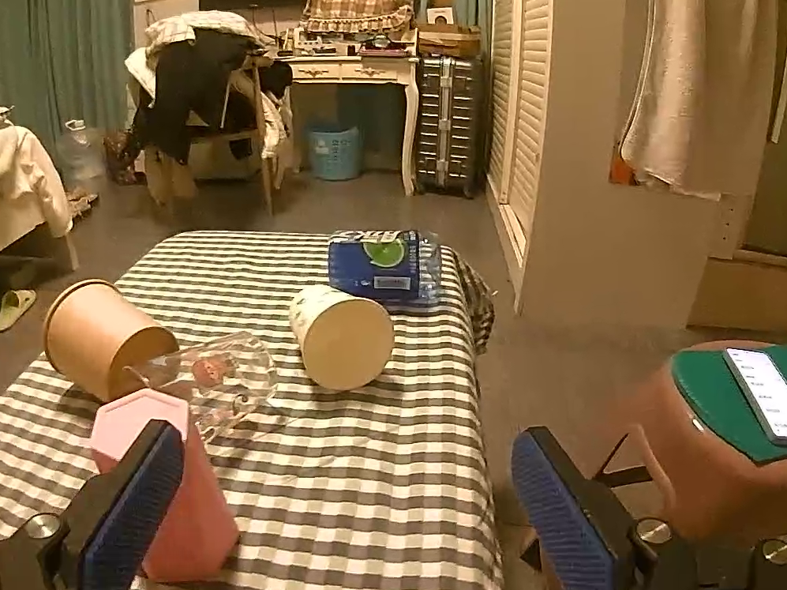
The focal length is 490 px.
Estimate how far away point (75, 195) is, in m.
2.34
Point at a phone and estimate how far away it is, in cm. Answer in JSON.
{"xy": [764, 385], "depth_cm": 39.1}
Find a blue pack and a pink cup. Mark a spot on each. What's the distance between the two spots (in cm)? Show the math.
Blue pack: pixel (391, 267), depth ≈ 46.0 cm
Pink cup: pixel (193, 541), depth ≈ 21.3 cm
Gap across the image ≈ 19.1 cm
Depth gap = 46.0 - 21.3 = 24.7 cm
Distance = √(gap across the image² + depth gap²) = √(19.1² + 24.7²) = 31.2 cm
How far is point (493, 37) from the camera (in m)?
2.25
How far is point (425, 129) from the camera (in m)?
2.28
